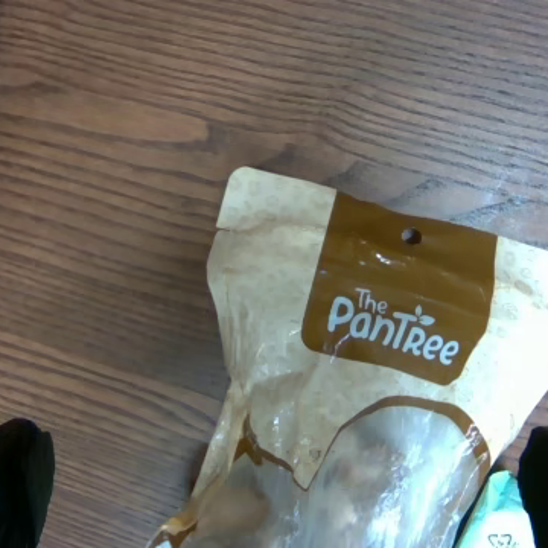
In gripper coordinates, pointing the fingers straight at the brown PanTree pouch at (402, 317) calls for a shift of 1.8 inches right and 0.9 inches down.
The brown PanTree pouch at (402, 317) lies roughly 3.9 inches from the fingertips.
